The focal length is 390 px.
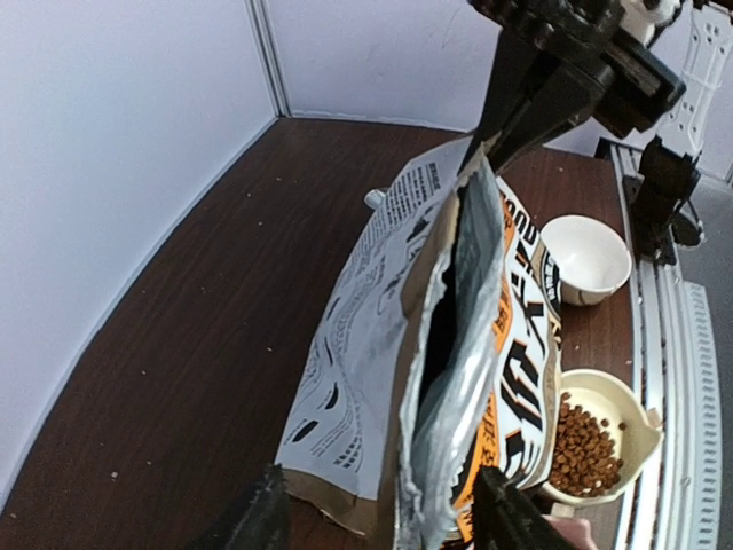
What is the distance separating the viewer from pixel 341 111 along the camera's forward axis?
80.6cm

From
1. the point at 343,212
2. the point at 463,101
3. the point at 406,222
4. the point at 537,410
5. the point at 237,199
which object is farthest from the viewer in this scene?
the point at 463,101

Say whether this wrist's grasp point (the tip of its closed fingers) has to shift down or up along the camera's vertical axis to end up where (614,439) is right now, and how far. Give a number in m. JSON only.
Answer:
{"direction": "down", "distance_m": 0.092}

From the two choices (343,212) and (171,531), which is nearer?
(171,531)

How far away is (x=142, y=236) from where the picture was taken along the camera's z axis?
56.0 cm

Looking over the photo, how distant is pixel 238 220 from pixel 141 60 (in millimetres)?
319

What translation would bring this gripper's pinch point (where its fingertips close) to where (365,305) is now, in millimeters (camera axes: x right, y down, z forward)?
(-6, -44, 105)

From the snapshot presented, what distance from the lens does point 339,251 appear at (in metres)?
0.518

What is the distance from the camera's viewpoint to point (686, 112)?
0.333 metres

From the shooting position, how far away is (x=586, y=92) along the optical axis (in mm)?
124

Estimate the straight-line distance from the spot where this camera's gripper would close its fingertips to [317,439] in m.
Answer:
0.089

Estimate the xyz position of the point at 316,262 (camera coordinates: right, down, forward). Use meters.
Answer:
(-0.079, -0.032, 0.510)

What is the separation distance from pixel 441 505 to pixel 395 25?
76.2 centimetres

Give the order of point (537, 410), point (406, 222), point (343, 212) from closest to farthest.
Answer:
1. point (537, 410)
2. point (406, 222)
3. point (343, 212)

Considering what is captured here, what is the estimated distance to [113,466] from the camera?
35.2 centimetres

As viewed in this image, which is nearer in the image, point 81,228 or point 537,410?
point 537,410

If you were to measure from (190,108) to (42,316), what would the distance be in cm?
43.1

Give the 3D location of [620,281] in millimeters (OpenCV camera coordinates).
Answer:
(277, -6, 379)

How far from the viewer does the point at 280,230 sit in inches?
22.03

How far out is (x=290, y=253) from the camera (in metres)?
0.527

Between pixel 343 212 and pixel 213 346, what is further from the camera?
pixel 343 212

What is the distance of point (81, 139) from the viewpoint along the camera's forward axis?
41.1 cm

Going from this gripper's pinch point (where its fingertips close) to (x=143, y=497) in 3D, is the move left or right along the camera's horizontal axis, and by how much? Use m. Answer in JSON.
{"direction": "left", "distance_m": 0.258}

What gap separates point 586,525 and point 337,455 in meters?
0.213

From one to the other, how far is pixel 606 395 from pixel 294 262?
41.1 centimetres

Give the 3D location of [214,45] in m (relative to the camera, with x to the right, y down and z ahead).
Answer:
(-0.306, -0.458, 0.590)

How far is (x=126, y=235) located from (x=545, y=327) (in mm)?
602
